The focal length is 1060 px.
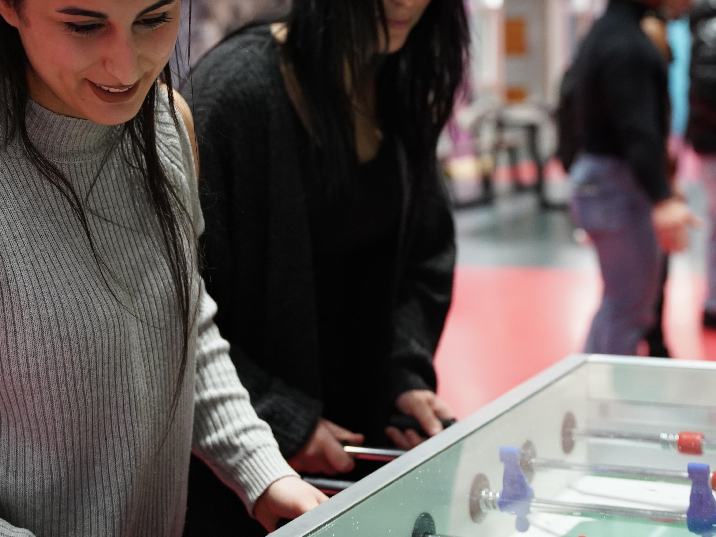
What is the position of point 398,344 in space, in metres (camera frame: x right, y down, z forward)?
(0.07, 0.13, 1.84)

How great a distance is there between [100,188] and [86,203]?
29 mm

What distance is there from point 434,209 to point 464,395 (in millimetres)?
2520

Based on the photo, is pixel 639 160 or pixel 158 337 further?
pixel 639 160

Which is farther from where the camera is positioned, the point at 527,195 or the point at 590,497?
the point at 527,195

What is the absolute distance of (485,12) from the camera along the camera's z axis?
14.5 meters

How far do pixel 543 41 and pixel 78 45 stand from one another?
15.7 metres

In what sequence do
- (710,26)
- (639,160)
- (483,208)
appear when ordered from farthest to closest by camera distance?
(483,208) > (710,26) > (639,160)

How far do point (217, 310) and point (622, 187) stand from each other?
235 centimetres

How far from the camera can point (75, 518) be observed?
3.81 feet

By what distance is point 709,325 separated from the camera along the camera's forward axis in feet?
17.2

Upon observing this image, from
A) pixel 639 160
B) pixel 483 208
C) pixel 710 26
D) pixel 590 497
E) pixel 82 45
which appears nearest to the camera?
pixel 82 45

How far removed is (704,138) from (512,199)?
539cm

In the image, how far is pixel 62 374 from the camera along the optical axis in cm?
110

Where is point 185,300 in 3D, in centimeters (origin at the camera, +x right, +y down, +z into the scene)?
(-20, 4, 124)

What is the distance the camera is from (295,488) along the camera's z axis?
1327 millimetres

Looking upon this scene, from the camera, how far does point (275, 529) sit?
1.30 m

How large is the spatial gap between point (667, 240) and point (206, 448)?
7.96 feet

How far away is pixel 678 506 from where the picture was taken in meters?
1.40

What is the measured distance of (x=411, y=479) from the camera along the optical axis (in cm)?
121

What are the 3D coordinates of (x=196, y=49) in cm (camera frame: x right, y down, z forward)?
(-69, -94, 453)

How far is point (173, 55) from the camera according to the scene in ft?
5.75

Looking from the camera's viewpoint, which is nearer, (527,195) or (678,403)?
(678,403)
